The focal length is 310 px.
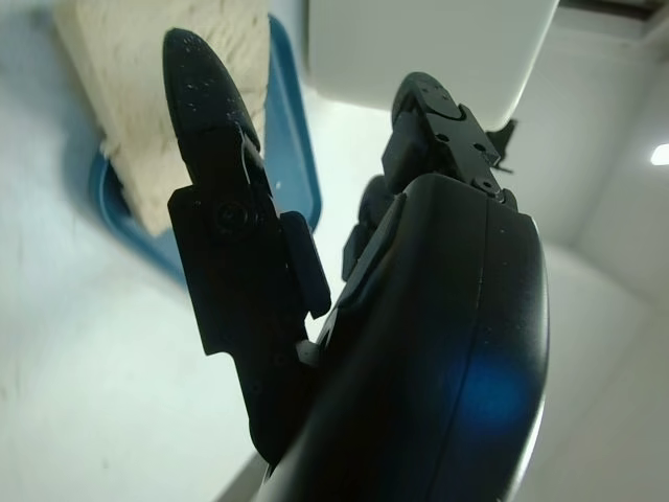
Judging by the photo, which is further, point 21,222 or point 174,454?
point 174,454

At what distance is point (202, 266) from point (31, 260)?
0.129 m

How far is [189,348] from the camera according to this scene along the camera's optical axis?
27.5cm

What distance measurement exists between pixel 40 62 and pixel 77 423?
0.690ft

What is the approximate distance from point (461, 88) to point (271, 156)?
14.6cm

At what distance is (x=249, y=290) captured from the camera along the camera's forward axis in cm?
7.2

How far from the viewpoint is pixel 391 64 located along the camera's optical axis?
0.223 meters

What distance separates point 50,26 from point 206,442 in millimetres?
417

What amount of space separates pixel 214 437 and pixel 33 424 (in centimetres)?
26.3

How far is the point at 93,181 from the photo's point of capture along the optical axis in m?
0.149

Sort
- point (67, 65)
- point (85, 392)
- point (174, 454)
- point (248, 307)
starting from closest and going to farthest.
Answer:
point (248, 307)
point (67, 65)
point (85, 392)
point (174, 454)

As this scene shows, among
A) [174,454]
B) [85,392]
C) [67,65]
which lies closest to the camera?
[67,65]

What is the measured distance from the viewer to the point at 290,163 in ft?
0.906

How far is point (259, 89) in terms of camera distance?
7.28 inches

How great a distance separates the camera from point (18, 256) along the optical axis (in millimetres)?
138

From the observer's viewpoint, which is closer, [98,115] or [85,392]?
[98,115]

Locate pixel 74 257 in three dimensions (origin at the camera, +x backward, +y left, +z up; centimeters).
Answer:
(-16.0, 12.8, -0.6)

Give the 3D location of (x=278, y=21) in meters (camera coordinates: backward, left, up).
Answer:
(-0.207, 0.030, 0.149)

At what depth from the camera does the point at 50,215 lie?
143mm

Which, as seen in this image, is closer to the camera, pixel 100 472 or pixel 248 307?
pixel 248 307

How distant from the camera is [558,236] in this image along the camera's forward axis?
11.796ft

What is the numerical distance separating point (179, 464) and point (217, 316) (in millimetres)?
380

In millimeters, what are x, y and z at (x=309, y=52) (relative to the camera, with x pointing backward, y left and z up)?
(-241, 10, 148)
